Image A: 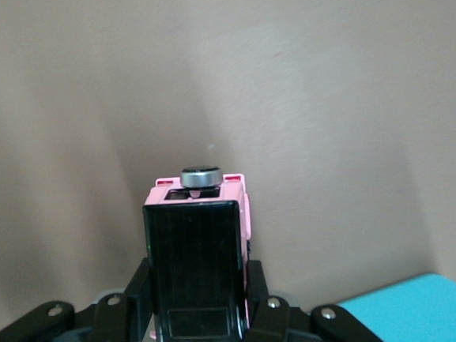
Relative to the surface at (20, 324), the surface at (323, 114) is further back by one hundred thirty millimetres.
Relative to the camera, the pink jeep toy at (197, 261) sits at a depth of one hundred forty millimetres.
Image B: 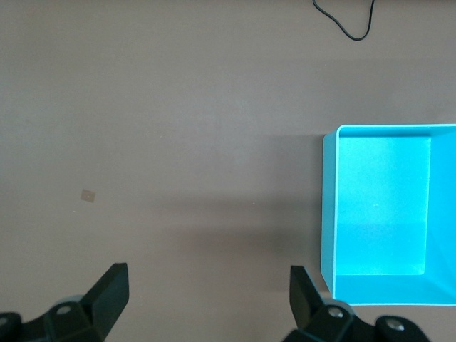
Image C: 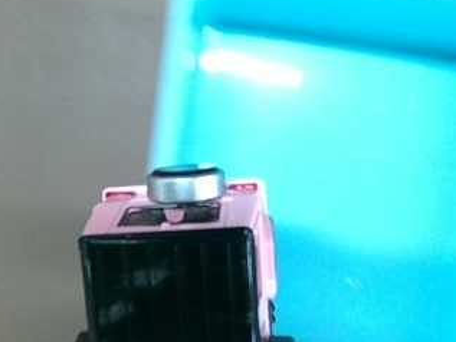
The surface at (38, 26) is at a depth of three hundred thirty-eight millimetres.
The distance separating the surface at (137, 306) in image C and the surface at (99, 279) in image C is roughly twelve millimetres.
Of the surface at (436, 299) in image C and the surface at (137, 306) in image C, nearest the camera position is the surface at (137, 306) in image C.
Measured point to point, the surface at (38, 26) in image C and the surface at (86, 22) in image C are thirty millimetres apart.
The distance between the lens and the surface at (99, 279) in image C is one hundred forty-one millimetres.
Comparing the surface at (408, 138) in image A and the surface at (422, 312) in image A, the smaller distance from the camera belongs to the surface at (422, 312) in image A.
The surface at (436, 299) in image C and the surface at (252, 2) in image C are two hundred thirteen millimetres apart.
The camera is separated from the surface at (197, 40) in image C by three hundred twenty-seven millimetres.
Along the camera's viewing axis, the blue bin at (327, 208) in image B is five hundred thirty-one millimetres out.
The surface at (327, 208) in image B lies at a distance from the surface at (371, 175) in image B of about one hundred twenty-eight millimetres.
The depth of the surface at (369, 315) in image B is five hundred ninety-one millimetres.
